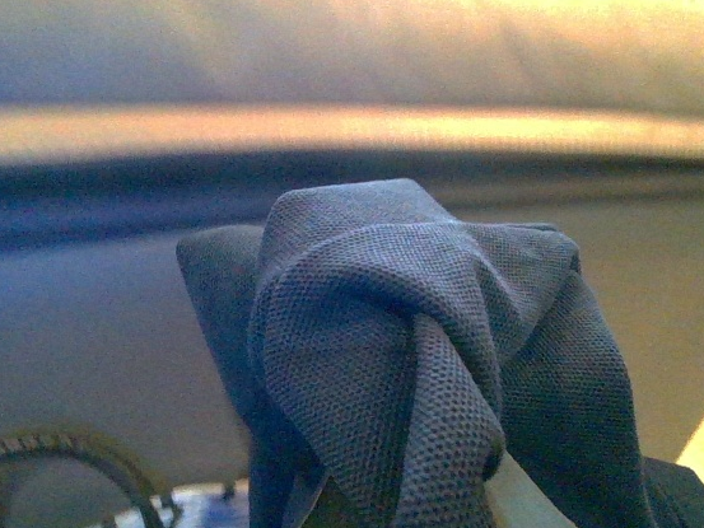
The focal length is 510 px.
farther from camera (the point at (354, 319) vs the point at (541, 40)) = the point at (541, 40)
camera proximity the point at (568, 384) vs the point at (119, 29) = the point at (568, 384)
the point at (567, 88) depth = 11 inches
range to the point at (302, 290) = 3 inches
